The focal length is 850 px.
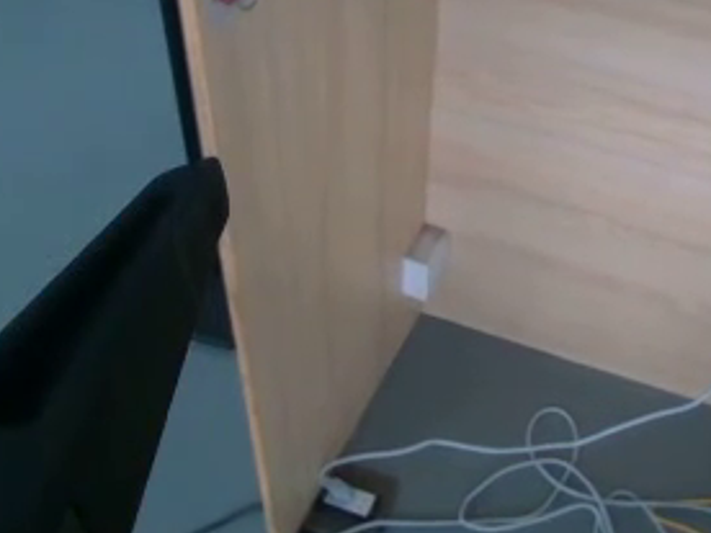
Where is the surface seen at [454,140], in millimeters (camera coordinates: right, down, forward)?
(135, -166, 1111)

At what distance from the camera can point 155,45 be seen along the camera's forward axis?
190.3 cm

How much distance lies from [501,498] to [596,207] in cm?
42.5

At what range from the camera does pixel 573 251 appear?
115.8 cm

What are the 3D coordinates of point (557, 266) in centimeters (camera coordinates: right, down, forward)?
(29.5, 0.2, 119.3)

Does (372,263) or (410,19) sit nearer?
(410,19)

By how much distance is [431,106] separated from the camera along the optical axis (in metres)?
1.087

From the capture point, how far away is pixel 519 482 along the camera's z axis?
3.895 feet

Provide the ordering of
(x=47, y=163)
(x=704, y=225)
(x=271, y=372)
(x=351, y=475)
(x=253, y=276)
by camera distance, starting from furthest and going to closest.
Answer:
(x=47, y=163) → (x=351, y=475) → (x=704, y=225) → (x=271, y=372) → (x=253, y=276)

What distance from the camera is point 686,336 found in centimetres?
118.0

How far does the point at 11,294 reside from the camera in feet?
4.939

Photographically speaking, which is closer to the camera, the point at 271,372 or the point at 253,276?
the point at 253,276

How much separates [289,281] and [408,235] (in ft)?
1.142

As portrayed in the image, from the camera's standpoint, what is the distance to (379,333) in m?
1.214

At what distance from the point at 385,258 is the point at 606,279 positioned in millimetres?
323

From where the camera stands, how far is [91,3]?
6.640ft

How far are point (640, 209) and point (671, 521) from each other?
17.15 inches

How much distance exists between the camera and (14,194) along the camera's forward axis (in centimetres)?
166.6

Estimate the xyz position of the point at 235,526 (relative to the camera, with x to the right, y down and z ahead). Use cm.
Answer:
(-14.9, 34.3, 117.9)

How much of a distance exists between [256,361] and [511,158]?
0.447m

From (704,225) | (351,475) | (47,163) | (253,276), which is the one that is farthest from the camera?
(47,163)

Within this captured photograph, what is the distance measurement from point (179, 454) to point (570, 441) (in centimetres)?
55.7

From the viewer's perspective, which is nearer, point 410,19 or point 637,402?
point 410,19
